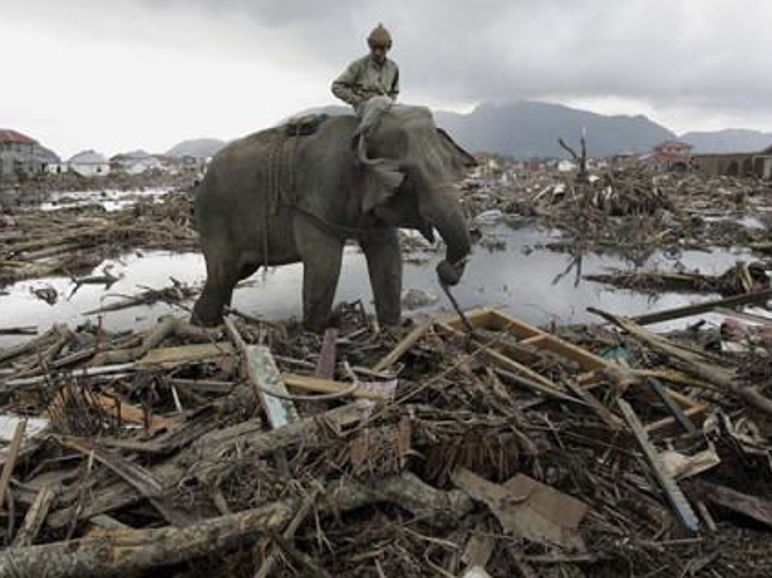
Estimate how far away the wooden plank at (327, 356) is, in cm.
411.3
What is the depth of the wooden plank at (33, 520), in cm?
276.0
